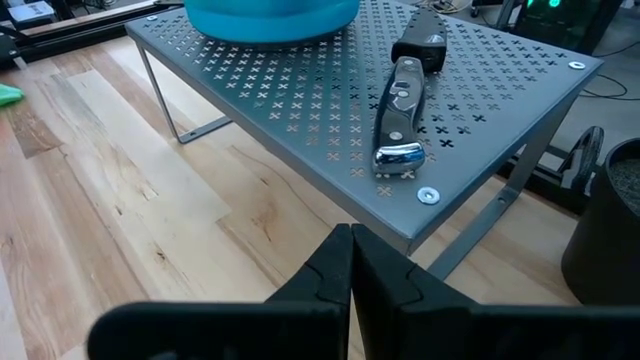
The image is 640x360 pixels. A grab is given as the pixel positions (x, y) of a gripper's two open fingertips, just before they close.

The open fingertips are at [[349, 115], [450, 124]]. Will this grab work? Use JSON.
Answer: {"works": true}

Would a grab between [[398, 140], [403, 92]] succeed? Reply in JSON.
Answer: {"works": false, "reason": "too_narrow"}

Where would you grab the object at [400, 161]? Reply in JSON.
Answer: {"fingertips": [[358, 109], [444, 118]]}

